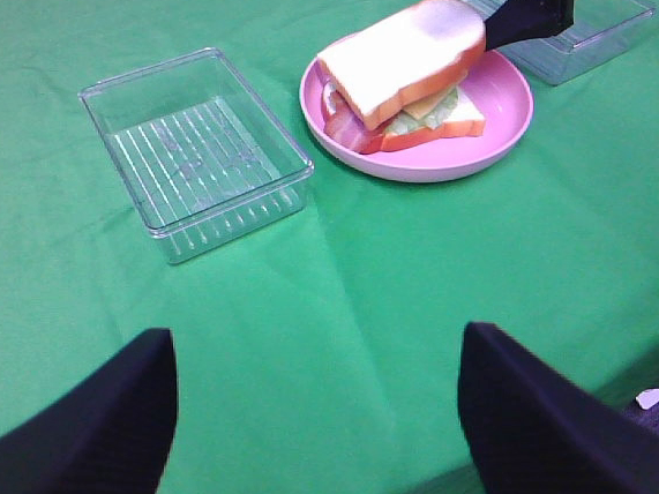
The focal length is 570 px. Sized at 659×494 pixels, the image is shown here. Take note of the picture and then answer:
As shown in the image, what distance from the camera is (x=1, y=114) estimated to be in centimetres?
54.0

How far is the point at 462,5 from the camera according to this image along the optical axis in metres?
0.49

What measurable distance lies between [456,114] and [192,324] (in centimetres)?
29.2

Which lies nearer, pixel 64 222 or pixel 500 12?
pixel 64 222

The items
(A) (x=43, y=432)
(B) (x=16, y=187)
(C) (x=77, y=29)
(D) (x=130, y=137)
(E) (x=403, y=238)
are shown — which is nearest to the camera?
(A) (x=43, y=432)

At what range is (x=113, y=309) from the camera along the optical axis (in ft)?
1.35

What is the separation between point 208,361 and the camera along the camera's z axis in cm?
38.8

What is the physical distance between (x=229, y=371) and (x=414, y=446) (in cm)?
12.8

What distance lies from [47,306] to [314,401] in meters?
0.20

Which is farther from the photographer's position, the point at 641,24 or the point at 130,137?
the point at 641,24

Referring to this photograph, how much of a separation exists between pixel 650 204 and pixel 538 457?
1.509ft

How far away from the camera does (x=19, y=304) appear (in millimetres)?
413

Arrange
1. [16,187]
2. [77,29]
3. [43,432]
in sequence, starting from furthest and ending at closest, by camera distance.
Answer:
1. [77,29]
2. [16,187]
3. [43,432]

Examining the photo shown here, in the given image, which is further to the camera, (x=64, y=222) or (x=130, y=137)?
(x=130, y=137)

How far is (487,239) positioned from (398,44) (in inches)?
7.30

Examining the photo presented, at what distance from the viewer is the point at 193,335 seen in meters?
0.40

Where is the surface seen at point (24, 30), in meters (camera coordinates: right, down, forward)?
(-0.344, -0.245, 0.629)

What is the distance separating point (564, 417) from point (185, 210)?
1.366ft

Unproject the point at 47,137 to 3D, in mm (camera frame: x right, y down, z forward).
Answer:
(-261, -101, 521)

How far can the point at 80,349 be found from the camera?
393 mm

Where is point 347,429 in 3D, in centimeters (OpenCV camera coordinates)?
(1.1, 11.3, 36.3)

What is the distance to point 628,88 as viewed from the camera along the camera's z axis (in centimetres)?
57.2

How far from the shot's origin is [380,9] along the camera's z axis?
0.66 m
